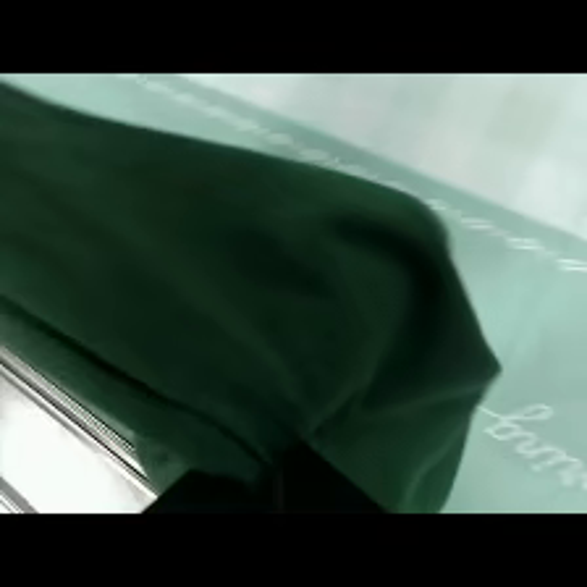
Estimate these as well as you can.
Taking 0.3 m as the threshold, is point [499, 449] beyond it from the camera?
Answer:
Yes.
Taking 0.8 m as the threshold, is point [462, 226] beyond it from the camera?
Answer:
No.
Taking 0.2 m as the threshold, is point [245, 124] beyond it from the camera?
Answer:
Yes.
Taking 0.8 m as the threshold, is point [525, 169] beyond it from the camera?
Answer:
No.
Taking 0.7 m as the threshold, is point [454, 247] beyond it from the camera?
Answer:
No.
